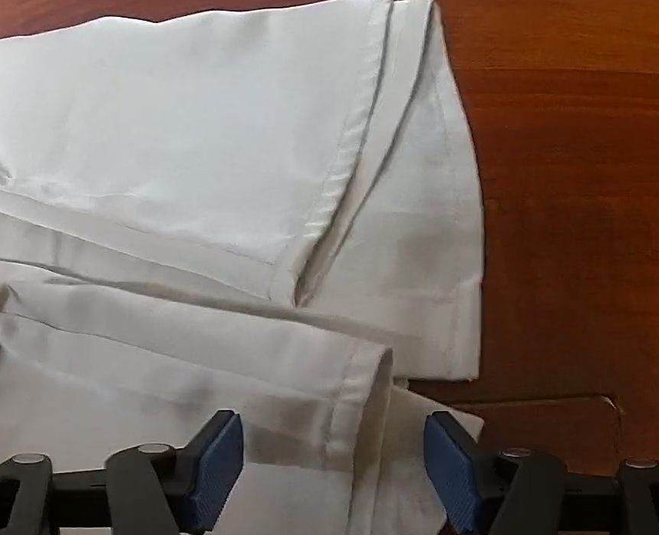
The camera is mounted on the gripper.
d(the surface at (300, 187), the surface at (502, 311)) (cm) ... 9.3
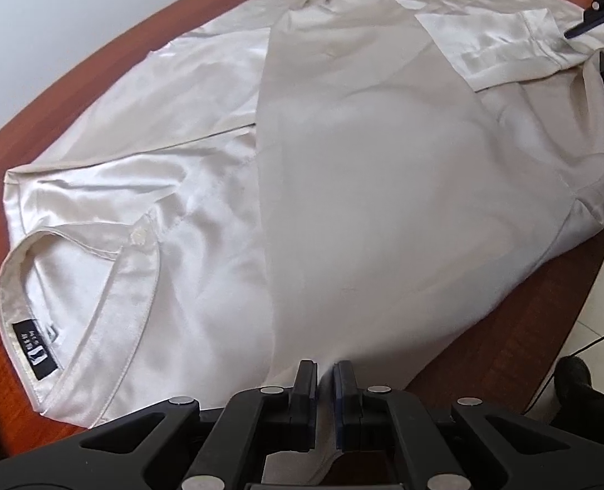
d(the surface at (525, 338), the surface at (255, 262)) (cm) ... 15.4
